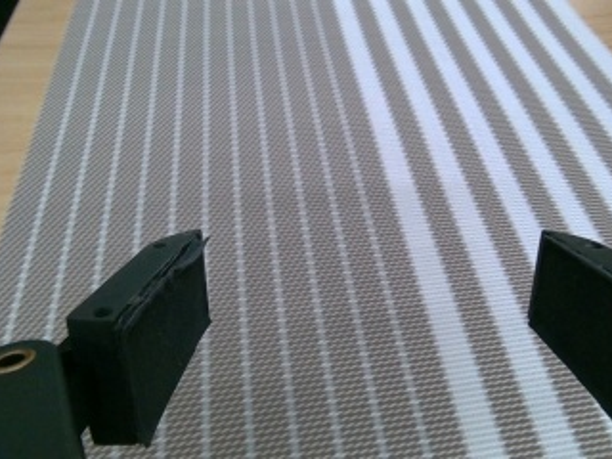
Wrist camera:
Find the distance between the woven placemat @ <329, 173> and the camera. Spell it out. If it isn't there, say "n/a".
eighteen centimetres
